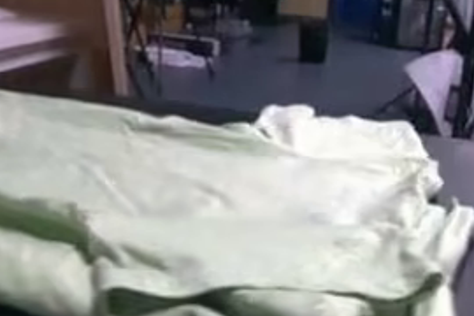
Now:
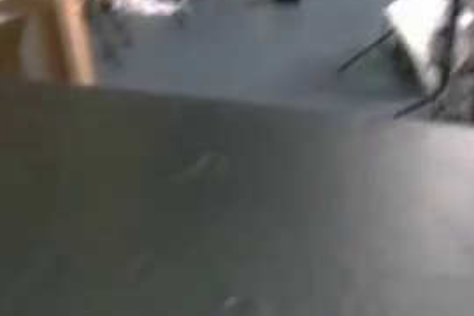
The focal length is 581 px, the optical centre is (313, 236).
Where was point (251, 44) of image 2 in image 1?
[276, 98]
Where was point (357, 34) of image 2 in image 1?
[378, 91]
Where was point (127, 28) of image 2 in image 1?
[160, 78]
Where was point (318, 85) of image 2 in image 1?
hidden
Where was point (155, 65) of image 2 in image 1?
hidden
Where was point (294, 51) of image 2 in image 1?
[316, 105]
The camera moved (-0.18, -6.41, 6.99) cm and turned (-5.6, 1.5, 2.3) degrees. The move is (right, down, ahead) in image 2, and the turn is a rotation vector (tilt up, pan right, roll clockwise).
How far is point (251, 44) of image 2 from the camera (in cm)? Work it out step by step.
Match in image 1: (276, 98)
Lens distortion: small
Corrected for the turn = (276, 98) rotated by (5.6, -1.5, -2.3) degrees = (253, 38)
Disparity in y = 38 − 44 = -6 px, too small to triangulate
Depth by eye ≈ 367.0 cm
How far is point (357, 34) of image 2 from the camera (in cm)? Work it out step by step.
Match in image 1: (378, 91)
Lens distortion: small
Corrected for the turn = (378, 91) rotated by (5.6, -1.5, -2.3) degrees = (357, 27)
Disparity in y = 27 − 34 = -7 px, too small to triangulate
Depth by eye ≈ 404.2 cm
